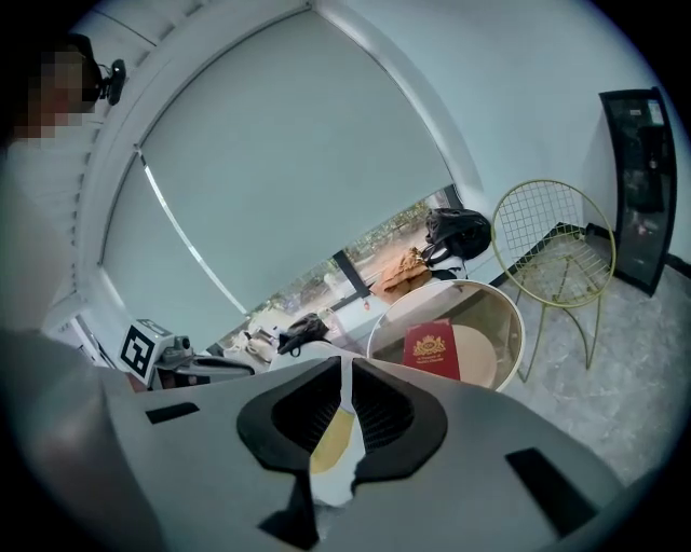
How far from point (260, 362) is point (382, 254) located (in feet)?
4.155

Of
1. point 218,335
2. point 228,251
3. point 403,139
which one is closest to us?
point 403,139

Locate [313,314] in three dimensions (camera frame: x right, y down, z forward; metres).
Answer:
(-0.250, 0.275, 1.151)

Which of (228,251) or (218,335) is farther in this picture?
(218,335)

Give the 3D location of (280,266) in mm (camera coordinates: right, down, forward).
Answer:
(-436, -62, 1000)

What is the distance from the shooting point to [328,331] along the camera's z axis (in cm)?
105.7

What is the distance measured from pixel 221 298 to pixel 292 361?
76.6 cm

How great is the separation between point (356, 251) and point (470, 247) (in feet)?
2.652

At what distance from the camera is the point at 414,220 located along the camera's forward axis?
4.065ft

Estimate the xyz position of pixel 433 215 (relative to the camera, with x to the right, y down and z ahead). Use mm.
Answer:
(501, -361, 857)

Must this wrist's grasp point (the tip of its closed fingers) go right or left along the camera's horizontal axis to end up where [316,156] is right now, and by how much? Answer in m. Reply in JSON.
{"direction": "left", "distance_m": 0.166}

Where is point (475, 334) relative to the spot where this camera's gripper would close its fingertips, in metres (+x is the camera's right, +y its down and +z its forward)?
(0.618, 0.227, 0.532)

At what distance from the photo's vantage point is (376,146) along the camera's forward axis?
30.38 inches

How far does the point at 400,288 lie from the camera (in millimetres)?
922

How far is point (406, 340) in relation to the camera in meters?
0.543

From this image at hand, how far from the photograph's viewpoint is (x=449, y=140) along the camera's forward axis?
683 mm

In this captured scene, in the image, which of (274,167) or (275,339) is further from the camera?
(275,339)

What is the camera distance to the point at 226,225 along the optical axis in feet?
2.867

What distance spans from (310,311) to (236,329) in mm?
718

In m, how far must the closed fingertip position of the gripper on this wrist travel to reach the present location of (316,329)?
0.902

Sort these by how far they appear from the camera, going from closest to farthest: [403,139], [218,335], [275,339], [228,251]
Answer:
[403,139]
[228,251]
[275,339]
[218,335]

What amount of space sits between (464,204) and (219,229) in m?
1.631

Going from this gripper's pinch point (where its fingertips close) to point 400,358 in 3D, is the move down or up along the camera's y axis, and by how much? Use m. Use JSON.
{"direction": "down", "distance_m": 0.370}

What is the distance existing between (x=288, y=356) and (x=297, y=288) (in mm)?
816

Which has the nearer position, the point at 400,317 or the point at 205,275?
the point at 400,317

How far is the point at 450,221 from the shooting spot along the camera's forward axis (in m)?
0.742

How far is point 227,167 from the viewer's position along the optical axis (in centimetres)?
74.4
